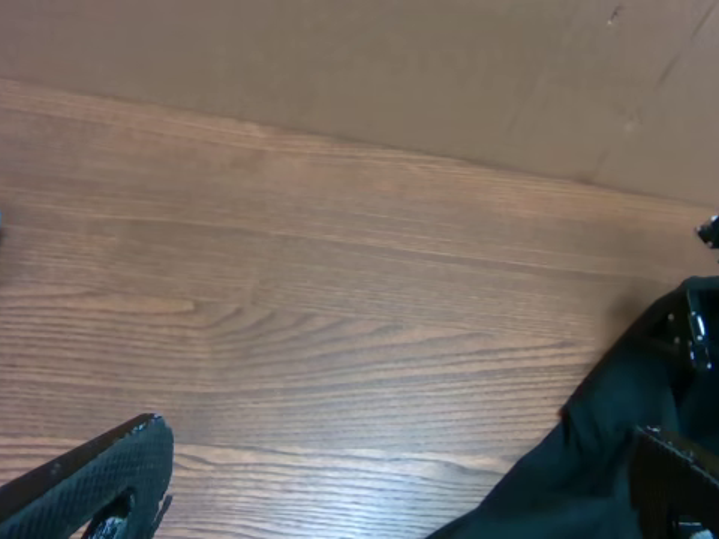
The surface at (318, 306) has a depth from the camera of forty-six centimetres.
From the lens, the surface at (529, 125) is about fifty-eight centimetres away.
The distance from the camera to the surface at (568, 252) is fifty-six centimetres.
Measured from the camera, the farther of the surface at (80, 391) and the surface at (522, 220) is the surface at (522, 220).
Of the surface at (499, 199) and the surface at (632, 379), the one farther from the camera is the surface at (499, 199).
